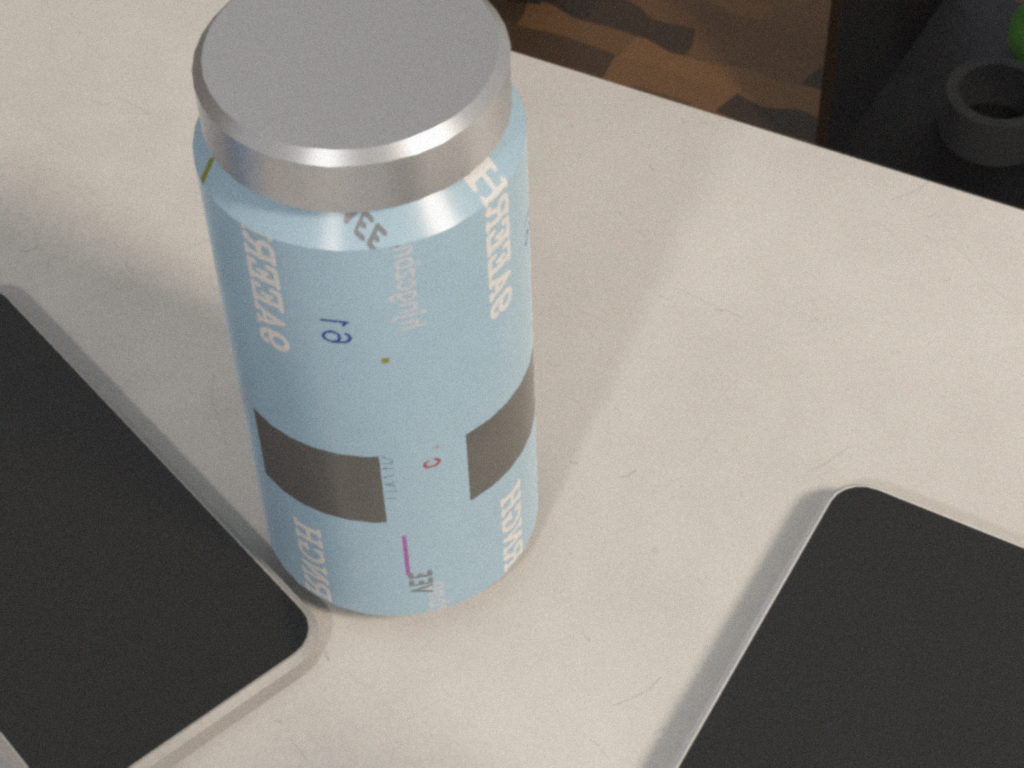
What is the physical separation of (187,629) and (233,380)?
79mm

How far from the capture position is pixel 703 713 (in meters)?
0.431

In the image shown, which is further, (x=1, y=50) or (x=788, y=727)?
(x=1, y=50)

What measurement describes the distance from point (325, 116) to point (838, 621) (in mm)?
166

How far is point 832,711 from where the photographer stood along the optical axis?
16.91 inches

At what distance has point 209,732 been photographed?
1.427 feet

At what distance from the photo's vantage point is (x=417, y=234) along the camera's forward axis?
36.6 cm

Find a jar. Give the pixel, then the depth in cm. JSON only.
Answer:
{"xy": [375, 288], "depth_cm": 37.2}

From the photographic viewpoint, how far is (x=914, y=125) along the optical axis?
1932mm

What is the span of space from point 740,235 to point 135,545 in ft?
0.577

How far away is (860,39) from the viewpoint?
1.830 metres

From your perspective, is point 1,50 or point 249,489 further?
point 1,50

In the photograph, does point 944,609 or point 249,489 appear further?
point 249,489

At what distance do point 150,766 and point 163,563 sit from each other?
0.051 meters

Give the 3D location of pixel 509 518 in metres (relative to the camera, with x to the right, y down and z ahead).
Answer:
(-0.001, 0.029, 0.445)

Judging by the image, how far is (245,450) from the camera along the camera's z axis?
49.0 cm

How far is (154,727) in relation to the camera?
1.416 feet

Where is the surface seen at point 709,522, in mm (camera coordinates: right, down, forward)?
(45, 32, 472)
